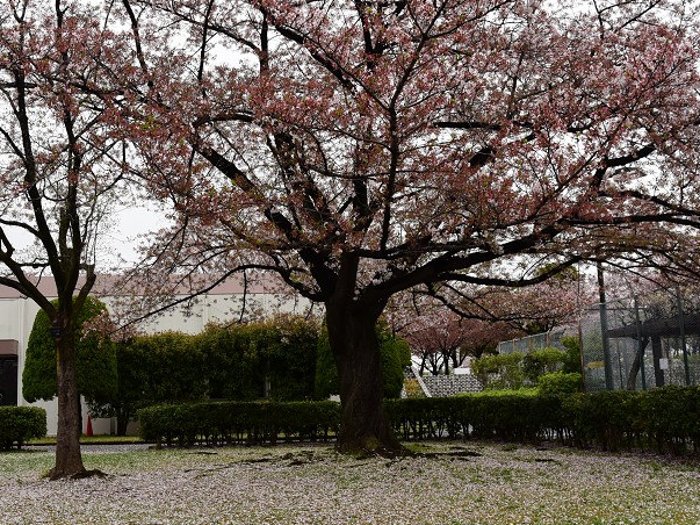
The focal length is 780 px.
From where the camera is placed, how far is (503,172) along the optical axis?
9.89 meters

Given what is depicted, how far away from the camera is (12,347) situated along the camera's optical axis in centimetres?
2750

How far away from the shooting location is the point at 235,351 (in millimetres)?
23754

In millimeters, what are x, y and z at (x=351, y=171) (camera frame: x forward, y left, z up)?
(11102, -4, 1287)

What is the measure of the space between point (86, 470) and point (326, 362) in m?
11.0

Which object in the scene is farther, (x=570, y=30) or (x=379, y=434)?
(x=379, y=434)

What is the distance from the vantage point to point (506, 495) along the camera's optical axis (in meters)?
8.94

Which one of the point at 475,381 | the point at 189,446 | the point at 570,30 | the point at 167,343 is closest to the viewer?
the point at 570,30

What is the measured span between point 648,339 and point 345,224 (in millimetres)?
7657

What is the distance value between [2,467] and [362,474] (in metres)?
7.01

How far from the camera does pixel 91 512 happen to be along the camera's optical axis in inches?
316

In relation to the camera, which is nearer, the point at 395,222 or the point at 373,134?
the point at 373,134

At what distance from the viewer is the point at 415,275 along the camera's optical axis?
12897mm

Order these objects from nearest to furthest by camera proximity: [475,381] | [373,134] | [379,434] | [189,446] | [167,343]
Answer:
[373,134]
[379,434]
[189,446]
[167,343]
[475,381]

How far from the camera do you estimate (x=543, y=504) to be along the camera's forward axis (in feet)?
26.8

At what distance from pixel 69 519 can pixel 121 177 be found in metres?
4.66

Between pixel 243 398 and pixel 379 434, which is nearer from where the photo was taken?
pixel 379 434

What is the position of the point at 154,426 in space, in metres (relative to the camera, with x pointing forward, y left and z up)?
(19.04, 4.84, -4.08)

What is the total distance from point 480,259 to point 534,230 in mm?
1885

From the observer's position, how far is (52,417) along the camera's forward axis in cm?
2826

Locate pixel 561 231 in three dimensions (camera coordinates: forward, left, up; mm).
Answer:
(11337, -2939, 432)

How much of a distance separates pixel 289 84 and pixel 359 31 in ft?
4.41

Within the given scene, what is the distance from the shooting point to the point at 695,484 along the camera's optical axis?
9482 mm
